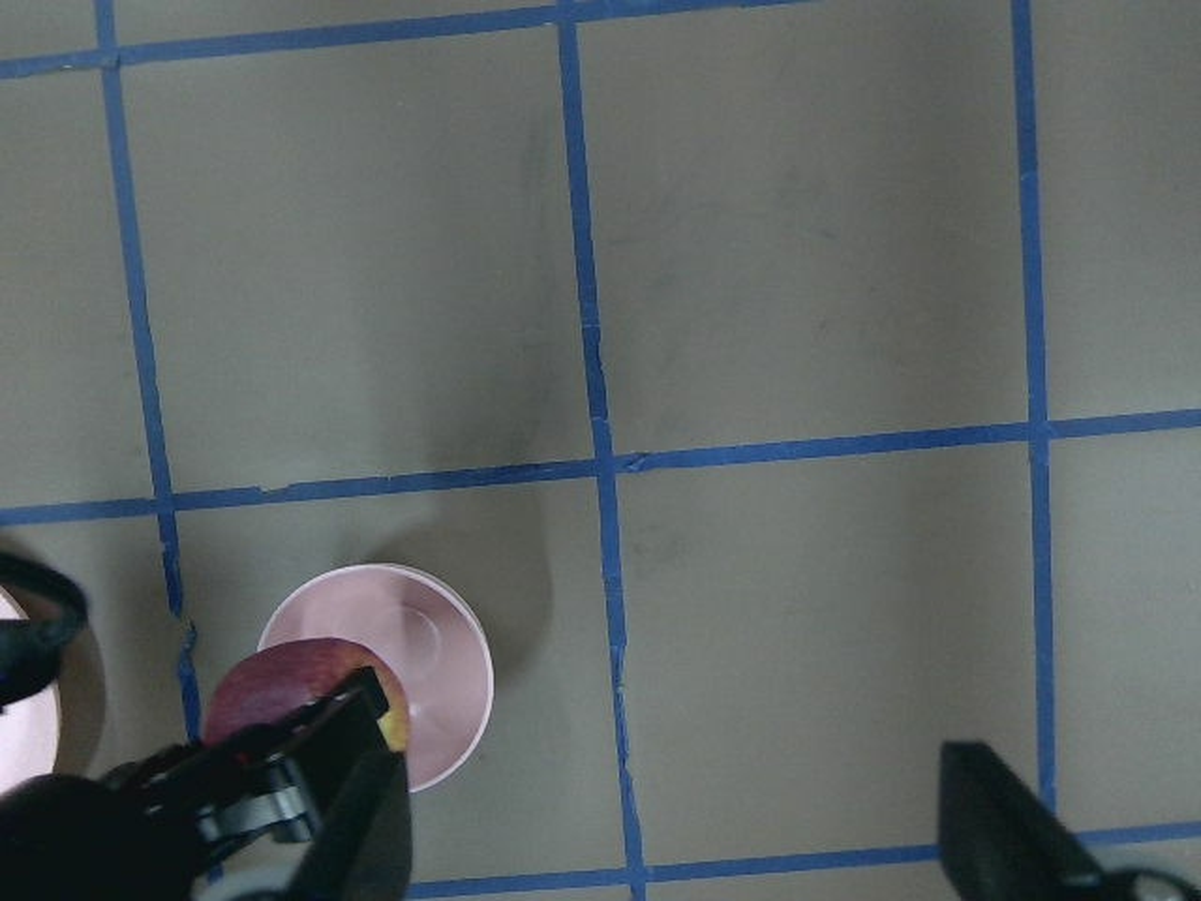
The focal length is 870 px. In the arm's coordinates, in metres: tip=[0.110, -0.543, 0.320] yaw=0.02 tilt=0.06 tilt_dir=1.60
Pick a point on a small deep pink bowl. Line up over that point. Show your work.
Small deep pink bowl: at (389, 609)
Spot straight below the gripper: (632, 533)
Gap right in the picture ≈ -0.136 m
Gap up in the picture ≈ -0.039 m
Picture right, in the arm's axes = (cos(yaw), sin(yaw)) = (cos(0.02), sin(0.02)) = (1.000, 0.020)
Picture up, in the arm's axes = (-sin(yaw), cos(yaw)) = (-0.020, 1.000)
Move = gap right × picture right + gap up × picture up = -0.136 × (1.000, 0.020) + (-0.039) × (-0.020, 1.000) = (-0.135, -0.042) m
Goal = tip + move = (0.110, -0.543) + (-0.135, -0.042) = (-0.025, -0.585) m
Distance to move = √((-0.135)² + (-0.042)²) = 0.141 m
Lined up to begin with (within 0.02 m)? 0.141 ≥ 0.02, so no
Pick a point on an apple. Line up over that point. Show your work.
Apple: at (289, 674)
Spot straight below the gripper: (632, 533)
Gap right in the picture ≈ -0.153 m
Gap up in the picture ≈ -0.045 m
Picture right, in the arm's axes = (cos(yaw), sin(yaw)) = (cos(0.02), sin(0.02)) = (1.000, 0.020)
Picture up, in the arm's axes = (-sin(yaw), cos(yaw)) = (-0.020, 1.000)
Move = gap right × picture right + gap up × picture up = -0.153 × (1.000, 0.020) + (-0.045) × (-0.020, 1.000) = (-0.152, -0.048) m
Goal = tip + move = (0.110, -0.543) + (-0.152, -0.048) = (-0.042, -0.591) m
Distance to move = √((-0.152)² + (-0.048)²) = 0.159 m
Lined up to begin with (within 0.02 m)? 0.159 ≥ 0.02, so no
